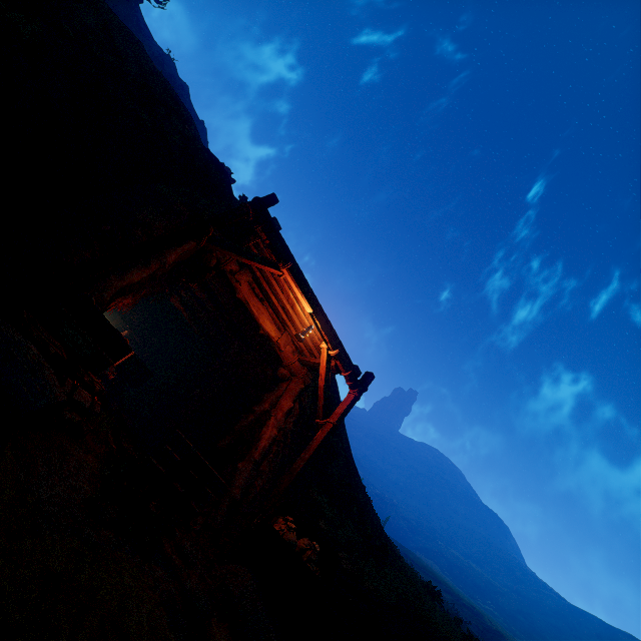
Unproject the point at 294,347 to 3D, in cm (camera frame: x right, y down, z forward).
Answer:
(-77, 80, 962)

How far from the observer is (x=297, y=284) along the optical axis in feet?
21.8

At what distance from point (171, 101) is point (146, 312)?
12.1 m

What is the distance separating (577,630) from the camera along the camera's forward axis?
73.9 m

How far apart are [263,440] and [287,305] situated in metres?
3.32

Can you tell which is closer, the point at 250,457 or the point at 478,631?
the point at 250,457

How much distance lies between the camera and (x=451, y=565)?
3078 inches

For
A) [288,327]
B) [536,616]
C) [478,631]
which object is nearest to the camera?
[288,327]

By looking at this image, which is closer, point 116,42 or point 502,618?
point 116,42

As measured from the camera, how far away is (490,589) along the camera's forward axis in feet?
249

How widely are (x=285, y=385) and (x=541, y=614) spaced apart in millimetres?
108369

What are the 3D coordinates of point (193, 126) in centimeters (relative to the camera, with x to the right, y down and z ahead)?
(-476, -728, 1204)

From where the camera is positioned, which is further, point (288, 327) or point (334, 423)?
point (288, 327)

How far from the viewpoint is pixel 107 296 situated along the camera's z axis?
5.54m

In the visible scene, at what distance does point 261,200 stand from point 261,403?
5524 mm

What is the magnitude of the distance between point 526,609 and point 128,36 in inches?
4462

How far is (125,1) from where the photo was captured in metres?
27.6

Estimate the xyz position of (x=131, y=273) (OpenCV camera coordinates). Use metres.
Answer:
(-3.49, -0.86, 5.92)

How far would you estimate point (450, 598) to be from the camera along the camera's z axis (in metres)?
46.9

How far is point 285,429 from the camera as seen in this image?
27.8 ft

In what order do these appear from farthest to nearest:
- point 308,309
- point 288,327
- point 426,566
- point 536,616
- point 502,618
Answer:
point 536,616
point 502,618
point 426,566
point 288,327
point 308,309

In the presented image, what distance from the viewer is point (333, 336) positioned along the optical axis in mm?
7199

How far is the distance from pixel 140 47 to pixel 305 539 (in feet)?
49.0
